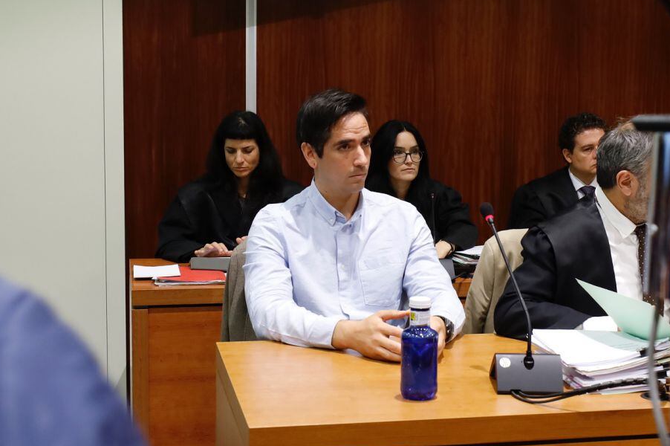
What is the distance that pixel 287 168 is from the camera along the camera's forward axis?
4.70 m

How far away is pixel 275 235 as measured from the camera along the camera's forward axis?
7.90 feet

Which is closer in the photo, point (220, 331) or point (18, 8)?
point (220, 331)

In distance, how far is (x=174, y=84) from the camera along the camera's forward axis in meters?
4.49

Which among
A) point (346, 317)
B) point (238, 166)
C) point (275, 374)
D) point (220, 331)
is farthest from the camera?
point (238, 166)

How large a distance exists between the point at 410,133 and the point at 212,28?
121cm

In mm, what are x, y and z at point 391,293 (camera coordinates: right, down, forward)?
(168, 207, 2464)

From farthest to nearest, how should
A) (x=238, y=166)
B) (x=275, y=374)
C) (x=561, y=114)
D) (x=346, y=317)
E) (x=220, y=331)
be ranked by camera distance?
(x=561, y=114) → (x=238, y=166) → (x=220, y=331) → (x=346, y=317) → (x=275, y=374)

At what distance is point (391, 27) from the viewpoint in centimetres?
468

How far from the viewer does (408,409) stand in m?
1.64

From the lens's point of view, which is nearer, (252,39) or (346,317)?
(346,317)

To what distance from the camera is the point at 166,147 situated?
14.8 feet

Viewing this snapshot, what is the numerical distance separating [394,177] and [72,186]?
65.7 inches

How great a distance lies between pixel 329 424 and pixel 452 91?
3.51 meters

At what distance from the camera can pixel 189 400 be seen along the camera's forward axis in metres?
3.19

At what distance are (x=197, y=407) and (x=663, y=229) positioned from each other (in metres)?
2.69

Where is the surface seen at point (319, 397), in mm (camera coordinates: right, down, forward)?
(-31, 353, 1702)

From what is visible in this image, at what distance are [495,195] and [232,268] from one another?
2780mm

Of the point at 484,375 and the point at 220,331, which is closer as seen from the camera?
the point at 484,375

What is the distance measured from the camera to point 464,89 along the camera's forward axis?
4809 millimetres

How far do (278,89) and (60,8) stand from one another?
47.1 inches

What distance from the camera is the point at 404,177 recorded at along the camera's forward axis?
4220 mm

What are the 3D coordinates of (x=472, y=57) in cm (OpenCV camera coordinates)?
(79, -95, 479)
